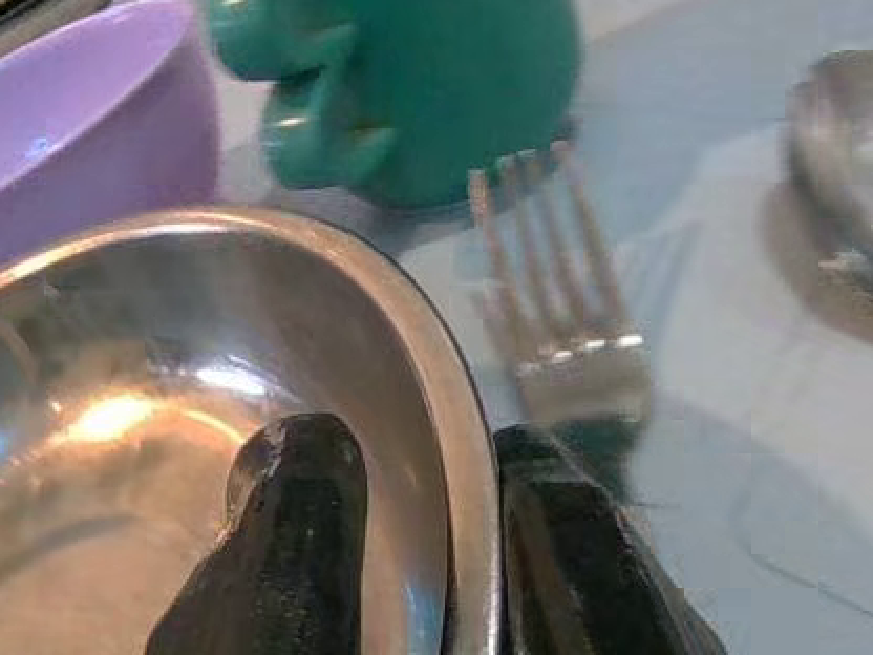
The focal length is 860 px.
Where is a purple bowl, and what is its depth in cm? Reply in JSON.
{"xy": [89, 127], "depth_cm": 18.4}
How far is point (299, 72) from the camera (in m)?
0.166
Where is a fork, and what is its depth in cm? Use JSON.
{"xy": [565, 334], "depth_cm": 15.8}
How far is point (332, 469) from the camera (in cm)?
8.4
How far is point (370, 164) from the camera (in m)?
0.186
